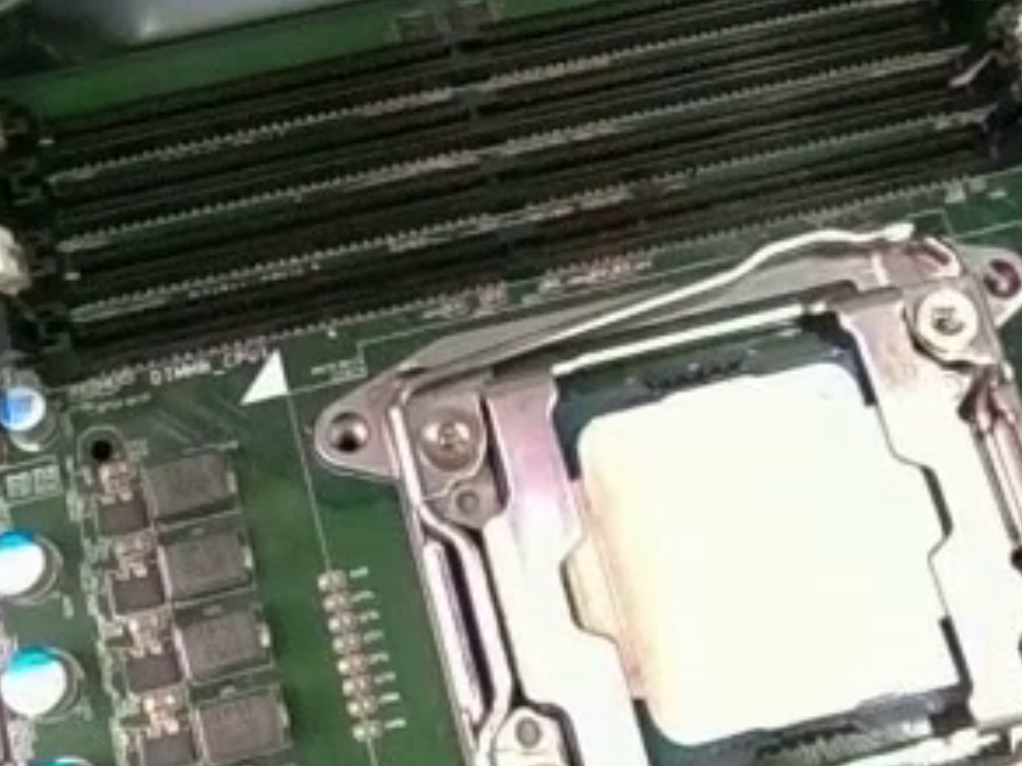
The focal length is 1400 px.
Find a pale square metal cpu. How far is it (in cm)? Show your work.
Position in the image: (771, 550)
Opposite edges: (574, 600), (939, 504)
Size in the image = √((939 − 574)² + (600 − 504)²) = 377 px
Physical size ≈ 5.0 cm
Distance from the camera = focal length × physical size ÷ size in the image = 1400 × 5.0 ÷ 377 = 18.6 cm
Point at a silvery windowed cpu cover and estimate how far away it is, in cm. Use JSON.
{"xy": [509, 512], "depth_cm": 17.8}
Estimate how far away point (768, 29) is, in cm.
20.2
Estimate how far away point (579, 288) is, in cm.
19.2
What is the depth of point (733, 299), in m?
0.190
